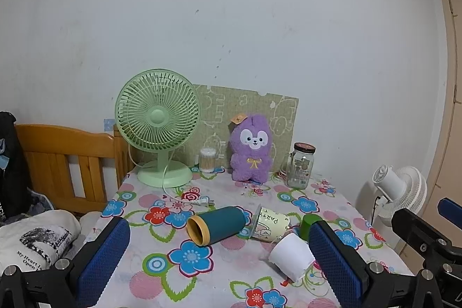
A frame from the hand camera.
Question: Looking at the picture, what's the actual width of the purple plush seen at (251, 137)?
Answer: 126 mm

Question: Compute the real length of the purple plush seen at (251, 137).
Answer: 210 mm

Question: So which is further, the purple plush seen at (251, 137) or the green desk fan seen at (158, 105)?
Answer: the purple plush

